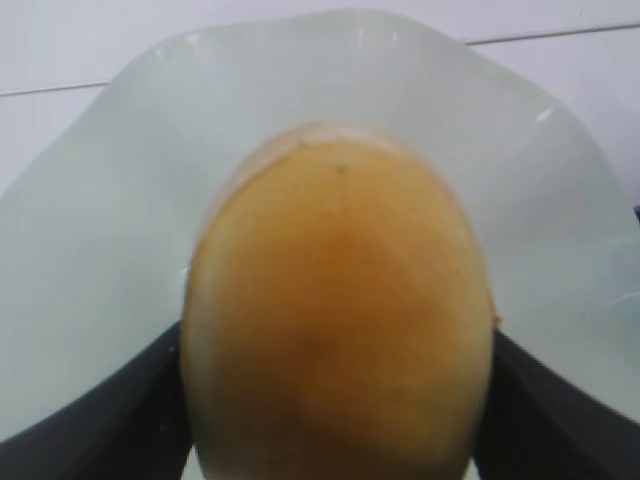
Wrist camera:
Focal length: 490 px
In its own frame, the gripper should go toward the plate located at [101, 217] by 76mm left and 15mm up.
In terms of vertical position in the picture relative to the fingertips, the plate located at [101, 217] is further up.
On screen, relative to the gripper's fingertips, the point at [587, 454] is lower.
